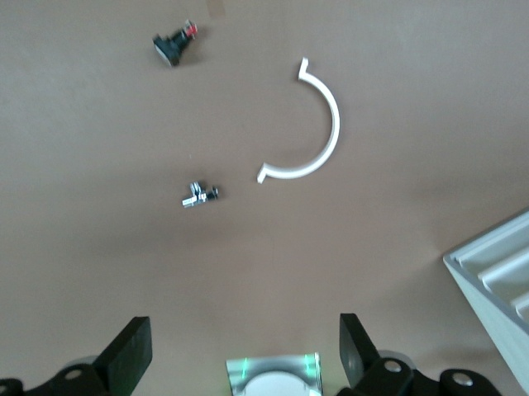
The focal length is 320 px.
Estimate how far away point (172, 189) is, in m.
0.540
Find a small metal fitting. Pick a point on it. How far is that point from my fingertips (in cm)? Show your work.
Where the fingertips would meet: at (246, 322), depth ~ 16.4 cm
Small metal fitting: at (201, 195), depth ~ 52.7 cm
Ahead = object depth - fingertip depth = 52.7 - 16.4 = 36.3 cm
Right of the fingertips ~ -9.8 cm
Down from the fingertips ~ -7.2 cm
Total distance = sqrt(ahead**2 + right**2 + down**2) = sqrt(36.3**2 + (-9.8)**2 + (-7.2)**2) = 38.3 cm
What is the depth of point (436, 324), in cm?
61.8
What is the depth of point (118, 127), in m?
0.509
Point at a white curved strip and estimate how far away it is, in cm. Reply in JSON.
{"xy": [270, 171], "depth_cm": 51.4}
